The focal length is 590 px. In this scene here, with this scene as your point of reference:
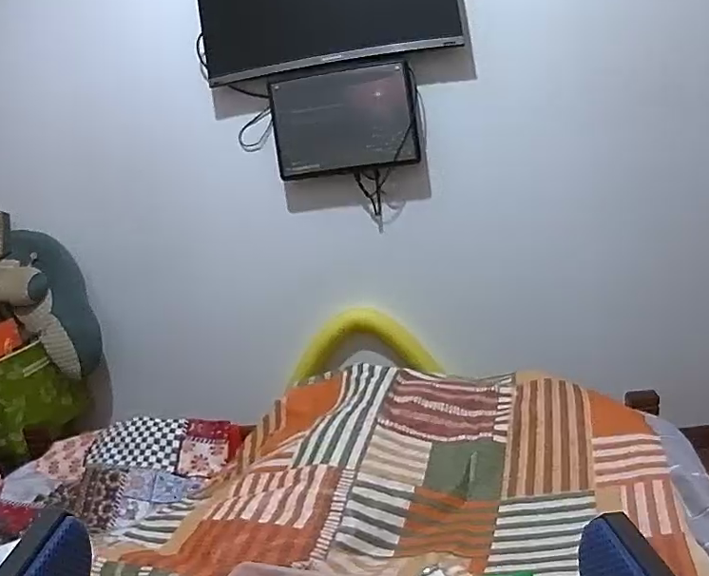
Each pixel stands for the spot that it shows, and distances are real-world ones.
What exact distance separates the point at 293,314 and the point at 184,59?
2.845ft

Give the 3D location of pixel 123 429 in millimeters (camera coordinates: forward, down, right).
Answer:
(1220, 308, -520)

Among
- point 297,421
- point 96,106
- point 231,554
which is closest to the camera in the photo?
point 231,554

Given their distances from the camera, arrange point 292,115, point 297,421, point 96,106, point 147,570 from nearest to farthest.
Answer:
point 147,570
point 297,421
point 292,115
point 96,106

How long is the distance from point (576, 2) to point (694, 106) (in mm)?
450

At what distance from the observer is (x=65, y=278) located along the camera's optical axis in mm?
1785

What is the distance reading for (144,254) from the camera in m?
1.821

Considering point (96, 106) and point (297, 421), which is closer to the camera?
point (297, 421)

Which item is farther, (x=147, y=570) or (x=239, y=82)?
(x=239, y=82)

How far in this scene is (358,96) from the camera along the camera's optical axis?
1.543m

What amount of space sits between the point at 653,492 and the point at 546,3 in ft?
4.505

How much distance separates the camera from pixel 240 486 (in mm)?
781

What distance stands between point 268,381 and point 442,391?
3.332 ft

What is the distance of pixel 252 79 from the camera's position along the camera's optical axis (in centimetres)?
160.8

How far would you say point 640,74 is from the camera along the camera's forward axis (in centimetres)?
147.0

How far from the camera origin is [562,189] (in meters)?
1.582

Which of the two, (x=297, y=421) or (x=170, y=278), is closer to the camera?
(x=297, y=421)

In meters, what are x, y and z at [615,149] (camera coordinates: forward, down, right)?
(1.531, -0.408, 0.739)

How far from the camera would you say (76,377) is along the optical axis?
5.697ft

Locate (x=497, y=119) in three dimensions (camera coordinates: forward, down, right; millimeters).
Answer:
(1570, -477, 399)

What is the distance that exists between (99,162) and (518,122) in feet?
4.289

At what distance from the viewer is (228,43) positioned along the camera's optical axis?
5.145 feet

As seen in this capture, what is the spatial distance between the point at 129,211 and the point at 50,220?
0.335 meters
